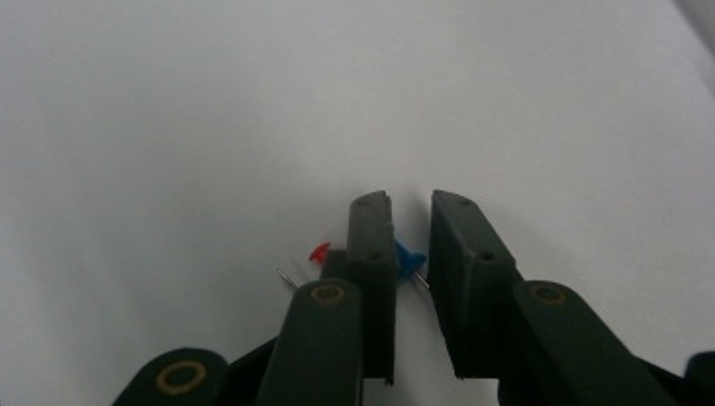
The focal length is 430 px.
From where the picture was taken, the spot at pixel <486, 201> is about 11.5 cm away.
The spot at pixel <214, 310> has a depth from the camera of 11.6 cm.
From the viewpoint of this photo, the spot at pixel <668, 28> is 11.8 cm away.
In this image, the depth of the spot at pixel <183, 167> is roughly 12.3 cm.
